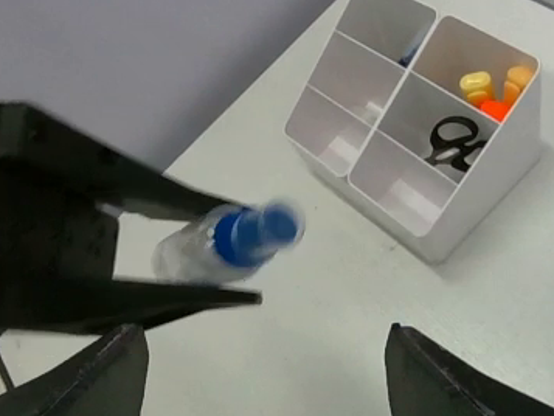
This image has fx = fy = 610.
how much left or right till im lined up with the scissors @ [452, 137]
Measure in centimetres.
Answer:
15.7 centimetres right
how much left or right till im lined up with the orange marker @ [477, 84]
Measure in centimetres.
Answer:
16.2 centimetres right
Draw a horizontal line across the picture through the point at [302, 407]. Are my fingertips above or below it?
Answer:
above
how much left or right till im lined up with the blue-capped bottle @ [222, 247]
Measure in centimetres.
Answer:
1.6 centimetres left
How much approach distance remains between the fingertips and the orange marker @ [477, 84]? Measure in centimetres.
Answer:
roughly 32.2 centimetres
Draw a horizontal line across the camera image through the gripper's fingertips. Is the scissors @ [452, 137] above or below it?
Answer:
above
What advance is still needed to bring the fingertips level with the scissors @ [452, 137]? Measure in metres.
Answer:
roughly 0.329 metres
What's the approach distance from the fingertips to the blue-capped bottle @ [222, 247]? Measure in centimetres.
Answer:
roughly 7.7 centimetres
